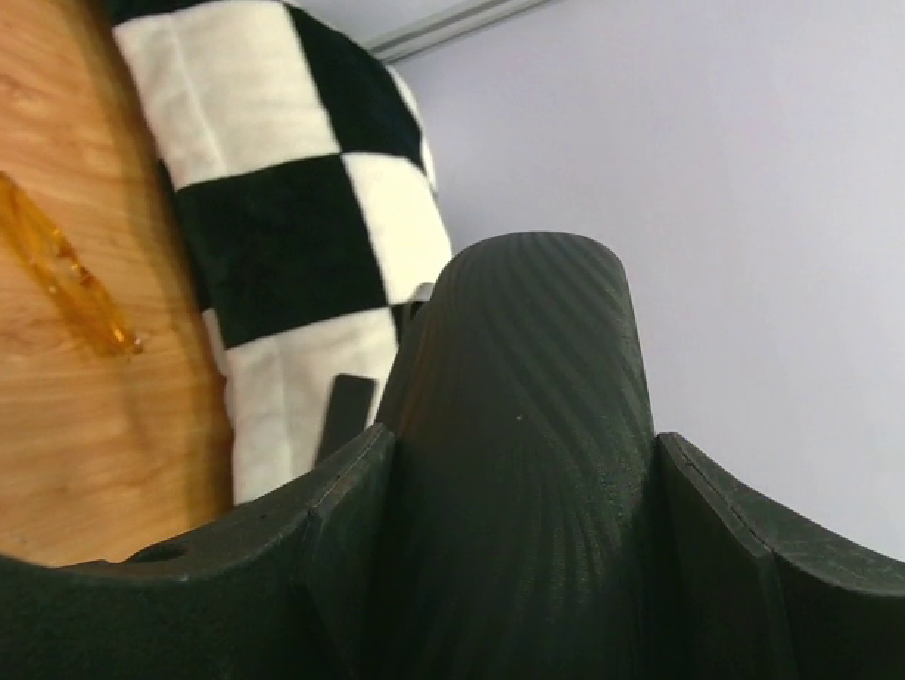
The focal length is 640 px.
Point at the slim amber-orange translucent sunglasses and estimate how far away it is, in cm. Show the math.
Position in the image: (52, 266)
Opposite edges: (37, 282), (75, 254)
Span in the image = √((75 − 37)² + (282 − 254)²) = 47 px
Real span ≈ 3.1 cm
Distance from the camera = focal length × real span ÷ span in the image = 640 × 3.1 ÷ 47 = 42.2 cm
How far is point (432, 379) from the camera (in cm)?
13.6
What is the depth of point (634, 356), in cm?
14.4
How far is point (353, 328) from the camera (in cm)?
56.6
